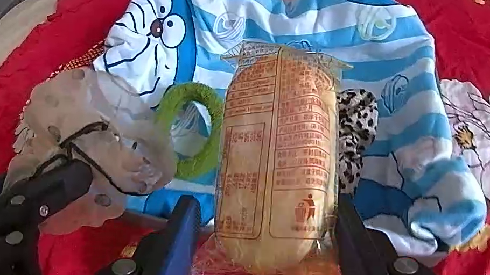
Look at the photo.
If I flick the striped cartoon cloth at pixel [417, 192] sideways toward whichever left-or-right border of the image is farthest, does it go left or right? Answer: left
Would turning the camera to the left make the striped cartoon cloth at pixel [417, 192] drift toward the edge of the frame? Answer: yes
